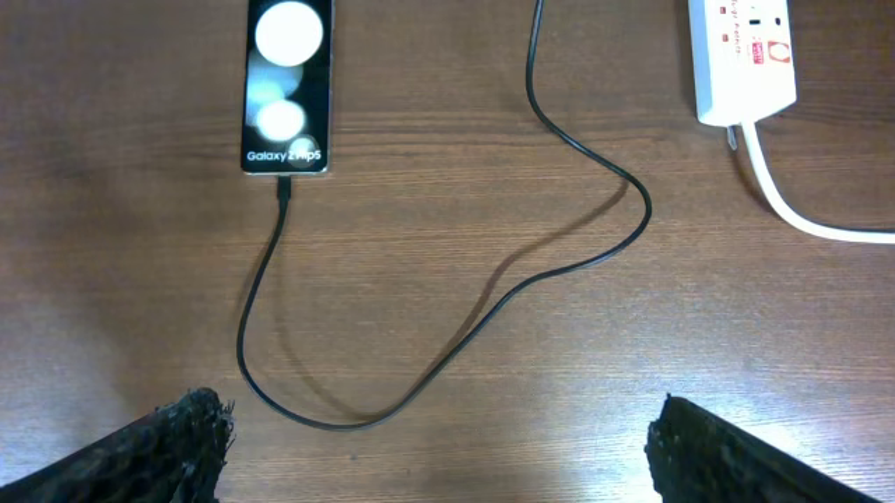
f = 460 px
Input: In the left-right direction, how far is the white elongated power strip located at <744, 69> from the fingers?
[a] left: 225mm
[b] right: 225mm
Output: b
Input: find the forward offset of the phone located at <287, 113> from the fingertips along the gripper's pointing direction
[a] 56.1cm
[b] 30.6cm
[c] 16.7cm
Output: b
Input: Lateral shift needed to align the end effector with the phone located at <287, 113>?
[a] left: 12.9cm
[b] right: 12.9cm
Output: a
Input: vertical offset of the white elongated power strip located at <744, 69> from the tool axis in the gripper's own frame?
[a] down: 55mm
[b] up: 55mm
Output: b
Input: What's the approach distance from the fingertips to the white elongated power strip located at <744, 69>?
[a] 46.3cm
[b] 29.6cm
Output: b
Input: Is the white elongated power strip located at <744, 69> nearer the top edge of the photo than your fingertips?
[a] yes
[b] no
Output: a
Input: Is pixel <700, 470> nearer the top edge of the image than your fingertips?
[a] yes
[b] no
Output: b
